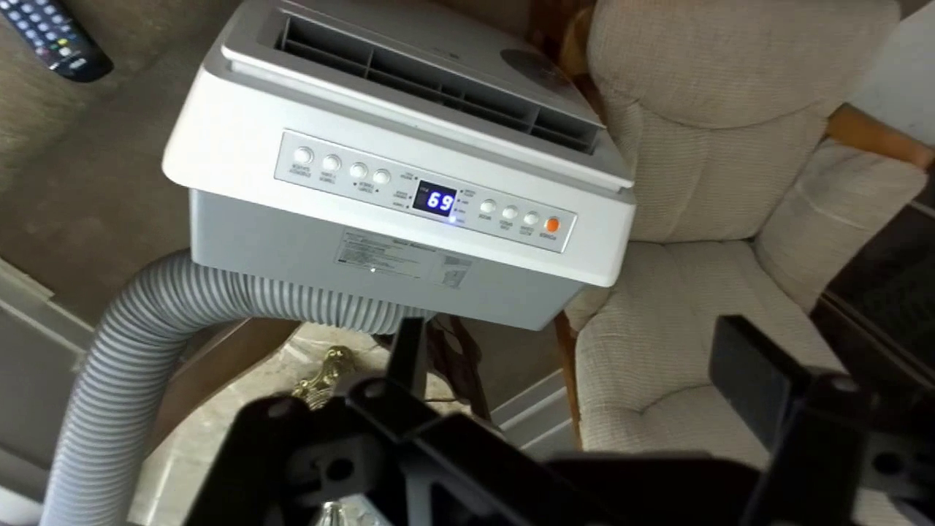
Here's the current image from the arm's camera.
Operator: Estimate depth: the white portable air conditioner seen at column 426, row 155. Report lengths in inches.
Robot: Roughly 20.7 inches from the viewpoint.
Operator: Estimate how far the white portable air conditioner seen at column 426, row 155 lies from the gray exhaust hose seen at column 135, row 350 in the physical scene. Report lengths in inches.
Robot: The distance is about 23.5 inches.
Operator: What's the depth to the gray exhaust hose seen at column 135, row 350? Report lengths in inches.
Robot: About 32.0 inches from the camera.
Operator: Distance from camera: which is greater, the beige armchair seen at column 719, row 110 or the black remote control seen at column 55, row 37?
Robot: The more distant is the beige armchair.
